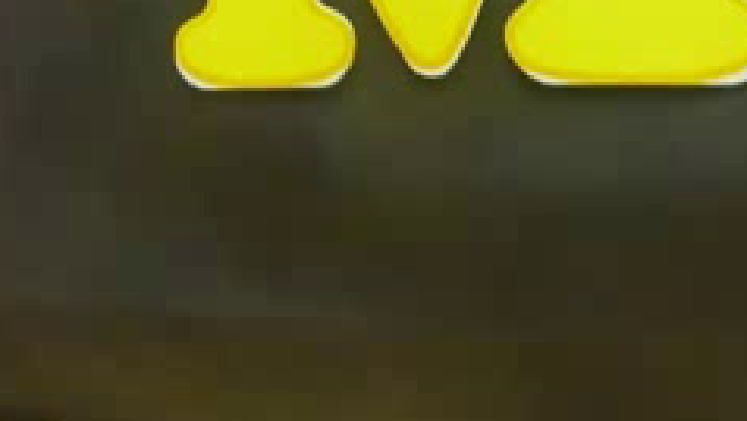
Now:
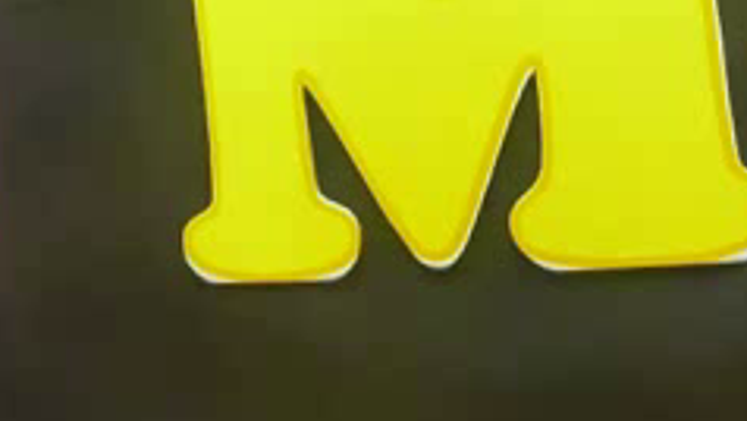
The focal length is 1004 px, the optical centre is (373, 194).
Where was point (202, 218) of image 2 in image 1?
[196, 21]
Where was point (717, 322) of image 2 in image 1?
[700, 149]
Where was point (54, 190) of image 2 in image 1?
[44, 1]
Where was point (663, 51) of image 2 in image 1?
out of view
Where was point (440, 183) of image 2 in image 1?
out of view
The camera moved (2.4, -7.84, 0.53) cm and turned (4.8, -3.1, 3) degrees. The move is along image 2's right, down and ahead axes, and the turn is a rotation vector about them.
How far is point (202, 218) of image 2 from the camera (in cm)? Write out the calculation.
Match in image 1: (196, 21)
Lens distortion: too large to triangulate
Depth ≈ 64.6 cm
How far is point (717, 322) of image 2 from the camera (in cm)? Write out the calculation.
Match in image 1: (700, 149)
Lens distortion: too large to triangulate
Depth ≈ 56.2 cm
